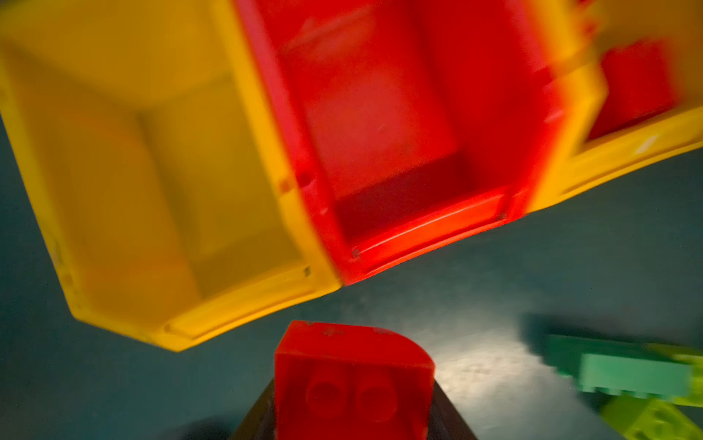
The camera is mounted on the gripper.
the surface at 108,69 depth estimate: 15.0 cm
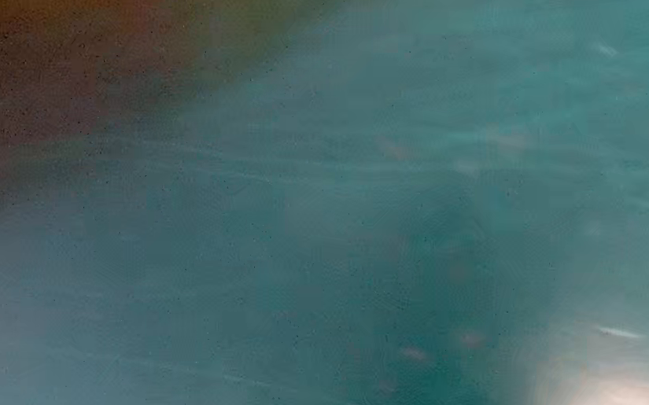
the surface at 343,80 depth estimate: 9.4 cm
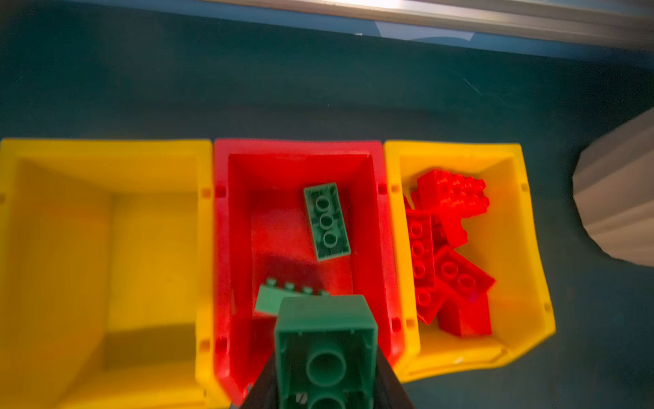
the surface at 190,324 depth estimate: 20.3 cm
